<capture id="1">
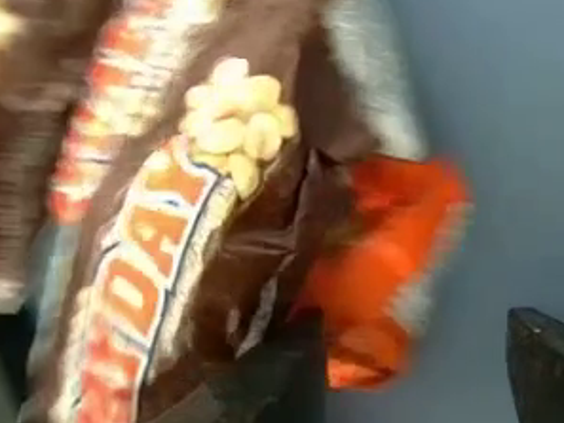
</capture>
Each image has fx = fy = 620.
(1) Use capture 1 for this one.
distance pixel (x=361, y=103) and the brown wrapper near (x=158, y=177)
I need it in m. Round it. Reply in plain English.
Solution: distance from pixel (x=361, y=103) to the brown wrapper near (x=158, y=177) is roughly 0.03 metres
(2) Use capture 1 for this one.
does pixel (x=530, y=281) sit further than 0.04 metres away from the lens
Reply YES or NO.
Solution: YES
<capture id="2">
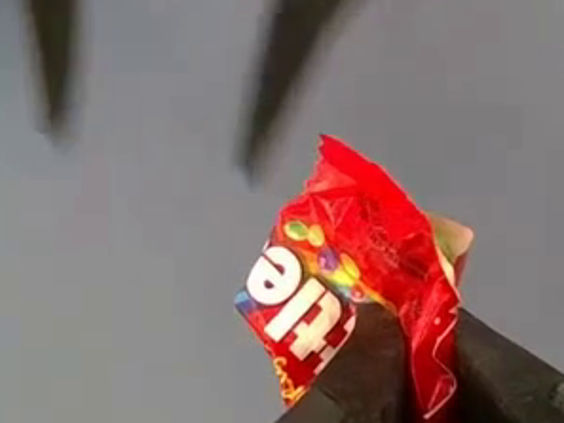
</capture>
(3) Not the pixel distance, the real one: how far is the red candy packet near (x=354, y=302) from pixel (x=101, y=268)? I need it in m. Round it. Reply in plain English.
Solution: The red candy packet near (x=354, y=302) and pixel (x=101, y=268) sit about 0.20 metres from each other.
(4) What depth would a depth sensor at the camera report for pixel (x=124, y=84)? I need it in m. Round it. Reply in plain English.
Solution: The camera's distance to pixel (x=124, y=84) comes out to 0.33 metres.
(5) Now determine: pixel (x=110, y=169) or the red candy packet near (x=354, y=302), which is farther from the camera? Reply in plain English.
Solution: Between pixel (x=110, y=169) and the red candy packet near (x=354, y=302), the more distant from the lens is pixel (x=110, y=169).
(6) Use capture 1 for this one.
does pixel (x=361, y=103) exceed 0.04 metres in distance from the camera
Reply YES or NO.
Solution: YES
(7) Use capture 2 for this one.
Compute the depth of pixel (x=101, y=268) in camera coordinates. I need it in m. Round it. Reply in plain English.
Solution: Relative to the camera, pixel (x=101, y=268) sits at a depth of 0.28 metres.
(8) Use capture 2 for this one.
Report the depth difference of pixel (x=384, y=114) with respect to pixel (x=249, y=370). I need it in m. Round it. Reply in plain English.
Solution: Pixel (x=384, y=114) is more remote from the camera than pixel (x=249, y=370) by 0.04 metres.
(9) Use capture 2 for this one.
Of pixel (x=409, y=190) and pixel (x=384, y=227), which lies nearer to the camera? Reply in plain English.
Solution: Comparing how far pixel (x=409, y=190) and pixel (x=384, y=227) are from the camera, the nearer is pixel (x=384, y=227).
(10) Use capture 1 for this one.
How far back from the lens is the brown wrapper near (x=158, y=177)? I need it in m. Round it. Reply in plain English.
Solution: Relative to the camera, the brown wrapper near (x=158, y=177) sits at a depth of 0.09 metres.
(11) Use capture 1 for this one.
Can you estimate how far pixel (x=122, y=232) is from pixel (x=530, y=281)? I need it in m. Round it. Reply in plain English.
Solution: The real-world distance between pixel (x=530, y=281) and pixel (x=122, y=232) is approximately 0.07 metres.
